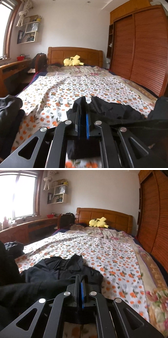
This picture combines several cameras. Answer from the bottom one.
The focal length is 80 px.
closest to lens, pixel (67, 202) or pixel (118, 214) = pixel (118, 214)
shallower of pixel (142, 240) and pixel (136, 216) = pixel (142, 240)
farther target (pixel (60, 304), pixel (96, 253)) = pixel (96, 253)
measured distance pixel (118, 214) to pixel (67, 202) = 1.5 meters
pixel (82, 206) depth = 1.9 meters
